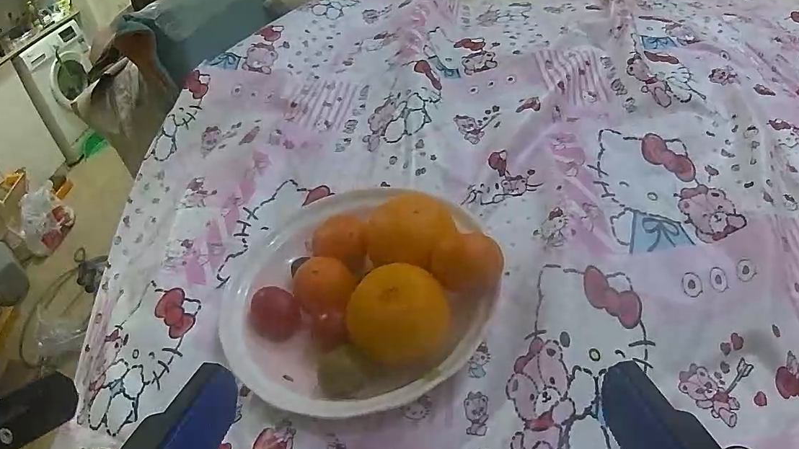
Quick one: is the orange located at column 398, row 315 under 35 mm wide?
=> no
